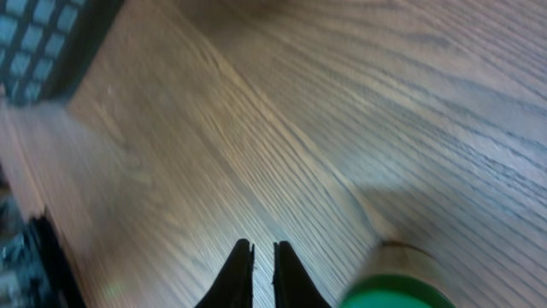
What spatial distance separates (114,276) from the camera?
342mm

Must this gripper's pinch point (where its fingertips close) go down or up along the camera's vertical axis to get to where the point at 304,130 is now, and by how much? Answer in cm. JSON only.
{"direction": "up", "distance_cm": 5.4}

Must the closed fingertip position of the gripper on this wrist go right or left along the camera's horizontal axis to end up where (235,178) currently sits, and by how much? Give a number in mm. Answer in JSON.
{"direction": "left", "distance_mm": 34}

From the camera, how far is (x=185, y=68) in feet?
0.992

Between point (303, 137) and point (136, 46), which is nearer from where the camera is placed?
point (303, 137)

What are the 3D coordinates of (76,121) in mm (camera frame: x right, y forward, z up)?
(-279, 395, 46)

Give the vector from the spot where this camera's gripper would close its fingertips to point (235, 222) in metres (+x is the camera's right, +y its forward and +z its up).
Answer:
(-0.034, 0.169, -0.031)

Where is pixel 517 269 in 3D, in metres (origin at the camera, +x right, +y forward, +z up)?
(0.152, 0.170, -0.072)

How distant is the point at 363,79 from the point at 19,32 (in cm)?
36.2

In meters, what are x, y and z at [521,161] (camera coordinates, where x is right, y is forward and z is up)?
(0.157, 0.172, -0.005)

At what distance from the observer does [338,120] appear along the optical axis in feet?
0.737

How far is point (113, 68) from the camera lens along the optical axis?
1.186ft

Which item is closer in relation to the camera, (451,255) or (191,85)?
(451,255)

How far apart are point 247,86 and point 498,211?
216 millimetres

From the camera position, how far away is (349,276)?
214 millimetres

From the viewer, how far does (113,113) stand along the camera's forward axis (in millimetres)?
358

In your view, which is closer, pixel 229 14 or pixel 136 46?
pixel 229 14

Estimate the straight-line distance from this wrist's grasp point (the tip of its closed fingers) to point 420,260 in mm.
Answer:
130

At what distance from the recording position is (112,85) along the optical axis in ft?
1.185

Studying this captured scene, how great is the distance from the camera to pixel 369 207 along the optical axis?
21.1cm

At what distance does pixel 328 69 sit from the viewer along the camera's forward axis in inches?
9.06

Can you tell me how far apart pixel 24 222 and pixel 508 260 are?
623mm

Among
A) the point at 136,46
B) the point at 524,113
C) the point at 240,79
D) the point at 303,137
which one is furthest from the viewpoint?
the point at 136,46

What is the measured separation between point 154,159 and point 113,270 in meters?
0.155

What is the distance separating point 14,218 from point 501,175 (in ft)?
2.167

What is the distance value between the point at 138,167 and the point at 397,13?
0.308 meters

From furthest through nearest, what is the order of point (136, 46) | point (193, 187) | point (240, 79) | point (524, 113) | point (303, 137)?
point (136, 46)
point (193, 187)
point (240, 79)
point (303, 137)
point (524, 113)
